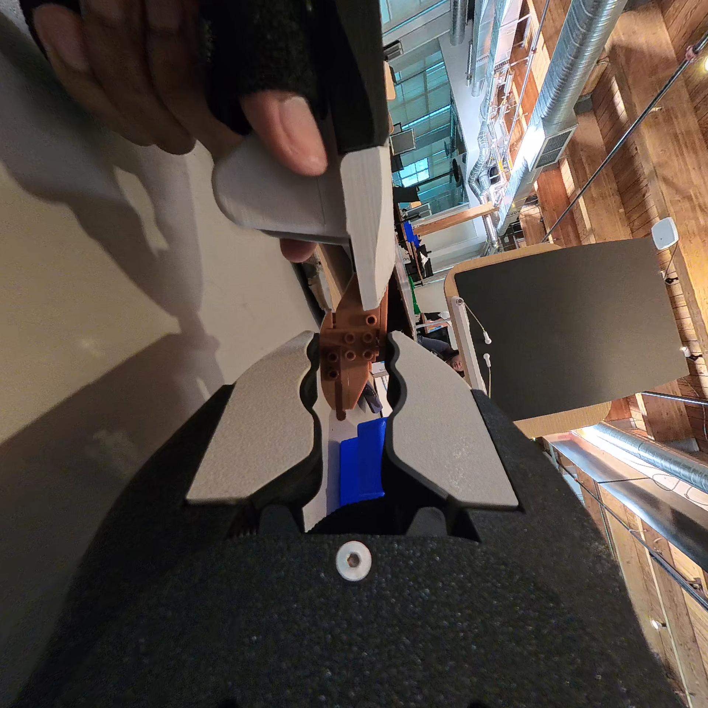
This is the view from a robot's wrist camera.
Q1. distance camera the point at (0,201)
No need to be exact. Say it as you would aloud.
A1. Nine centimetres

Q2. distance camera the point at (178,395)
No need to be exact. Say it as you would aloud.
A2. Fourteen centimetres

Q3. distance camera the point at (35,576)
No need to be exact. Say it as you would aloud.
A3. Eight centimetres

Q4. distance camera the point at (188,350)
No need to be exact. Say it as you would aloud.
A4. Fifteen centimetres

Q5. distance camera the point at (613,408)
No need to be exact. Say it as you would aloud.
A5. Four hundred seventy-three centimetres

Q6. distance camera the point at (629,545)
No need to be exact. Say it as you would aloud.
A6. Four hundred eighty-one centimetres

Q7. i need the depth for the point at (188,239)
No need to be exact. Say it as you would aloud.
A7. Seventeen centimetres

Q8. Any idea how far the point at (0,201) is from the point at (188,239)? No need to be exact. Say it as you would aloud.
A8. Eight centimetres

